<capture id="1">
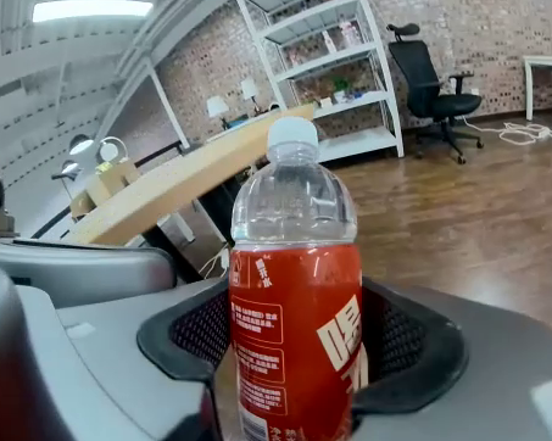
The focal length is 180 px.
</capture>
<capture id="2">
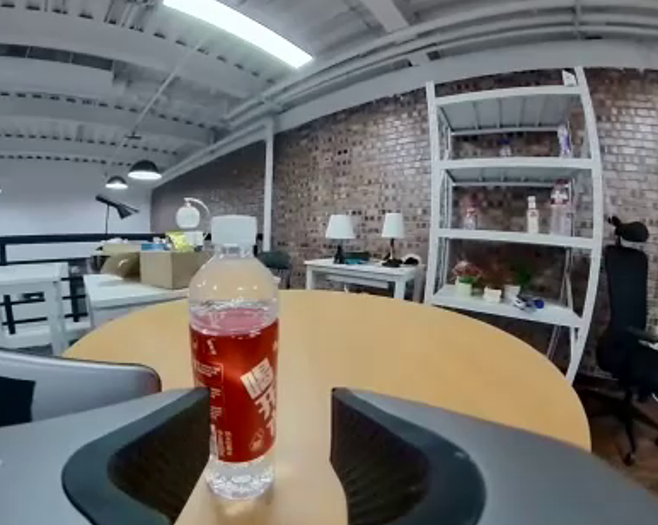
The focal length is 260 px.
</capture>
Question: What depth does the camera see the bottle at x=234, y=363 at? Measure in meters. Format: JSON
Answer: {"answer_m": 0.15}

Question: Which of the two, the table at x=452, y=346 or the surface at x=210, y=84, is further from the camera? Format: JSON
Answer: {"answer": "surface at x=210, y=84"}

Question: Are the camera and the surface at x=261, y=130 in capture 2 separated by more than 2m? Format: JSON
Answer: {"answer": true}

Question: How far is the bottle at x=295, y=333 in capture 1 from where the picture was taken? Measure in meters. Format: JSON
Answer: {"answer_m": 0.07}

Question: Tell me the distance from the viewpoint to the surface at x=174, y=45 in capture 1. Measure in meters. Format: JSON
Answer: {"answer_m": 1.96}

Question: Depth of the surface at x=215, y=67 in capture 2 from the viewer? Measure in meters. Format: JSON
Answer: {"answer_m": 2.37}

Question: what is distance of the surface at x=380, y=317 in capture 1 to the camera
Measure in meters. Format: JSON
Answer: {"answer_m": 0.07}

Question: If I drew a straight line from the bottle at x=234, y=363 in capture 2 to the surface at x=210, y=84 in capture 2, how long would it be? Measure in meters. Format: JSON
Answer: {"answer_m": 3.32}

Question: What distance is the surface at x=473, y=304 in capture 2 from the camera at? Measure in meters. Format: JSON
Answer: {"answer_m": 1.54}

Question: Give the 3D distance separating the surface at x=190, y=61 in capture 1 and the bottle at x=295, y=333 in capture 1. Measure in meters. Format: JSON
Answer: {"answer_m": 3.40}

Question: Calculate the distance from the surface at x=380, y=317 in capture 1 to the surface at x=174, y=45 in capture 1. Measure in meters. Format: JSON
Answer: {"answer_m": 3.71}

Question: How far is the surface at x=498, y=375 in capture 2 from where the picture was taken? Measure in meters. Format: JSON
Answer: {"answer_m": 0.41}

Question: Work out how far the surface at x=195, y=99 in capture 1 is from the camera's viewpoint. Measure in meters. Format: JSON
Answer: {"answer_m": 2.47}

